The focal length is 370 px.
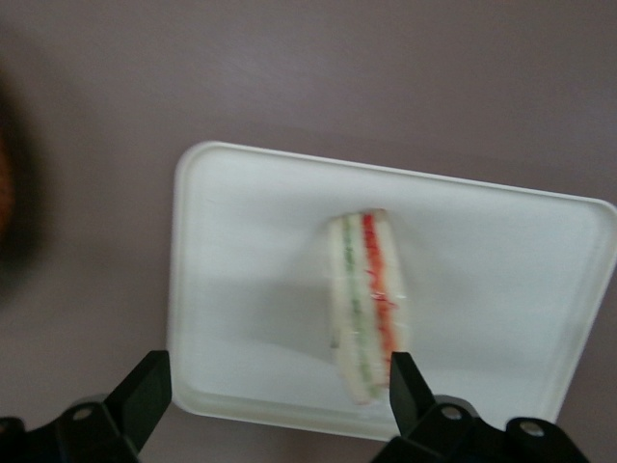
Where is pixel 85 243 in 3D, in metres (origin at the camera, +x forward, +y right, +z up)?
(0.341, -0.207, -0.006)

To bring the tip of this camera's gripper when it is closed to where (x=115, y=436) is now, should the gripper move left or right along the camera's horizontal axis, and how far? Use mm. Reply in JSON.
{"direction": "left", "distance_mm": 35}

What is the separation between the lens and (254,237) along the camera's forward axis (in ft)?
1.092

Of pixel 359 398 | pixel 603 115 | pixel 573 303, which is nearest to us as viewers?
pixel 359 398

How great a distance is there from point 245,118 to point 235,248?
113 mm

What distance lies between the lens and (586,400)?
367mm

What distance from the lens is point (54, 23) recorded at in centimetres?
29.4

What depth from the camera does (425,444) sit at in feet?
0.295

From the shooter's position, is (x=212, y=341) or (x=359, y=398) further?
(x=212, y=341)

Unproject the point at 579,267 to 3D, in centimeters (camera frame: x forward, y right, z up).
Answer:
(33.1, 24.0, -2.8)

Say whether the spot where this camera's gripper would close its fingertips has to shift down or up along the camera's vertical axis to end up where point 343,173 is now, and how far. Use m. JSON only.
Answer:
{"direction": "up", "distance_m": 0.106}

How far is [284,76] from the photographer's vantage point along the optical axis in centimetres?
29.9

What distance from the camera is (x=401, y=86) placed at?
0.298 metres

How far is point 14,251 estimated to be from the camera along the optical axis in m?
0.344

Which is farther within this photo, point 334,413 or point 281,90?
point 334,413

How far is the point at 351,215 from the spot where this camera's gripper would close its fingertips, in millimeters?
181

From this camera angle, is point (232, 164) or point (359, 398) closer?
point (359, 398)

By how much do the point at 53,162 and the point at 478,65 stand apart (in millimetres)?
363

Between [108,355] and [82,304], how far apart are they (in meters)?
0.058

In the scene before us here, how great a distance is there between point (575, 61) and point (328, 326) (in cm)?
29.8

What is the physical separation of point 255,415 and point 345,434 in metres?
0.095

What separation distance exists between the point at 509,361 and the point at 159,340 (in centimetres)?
34.0

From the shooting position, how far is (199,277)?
0.344m

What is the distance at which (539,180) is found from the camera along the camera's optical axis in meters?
0.313

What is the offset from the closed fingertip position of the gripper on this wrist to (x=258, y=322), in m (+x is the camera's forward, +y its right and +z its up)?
(0.191, -0.037, -0.029)

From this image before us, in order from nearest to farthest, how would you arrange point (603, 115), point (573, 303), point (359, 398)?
point (359, 398) < point (603, 115) < point (573, 303)

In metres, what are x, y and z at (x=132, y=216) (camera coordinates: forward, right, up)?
(0.333, -0.160, 0.018)
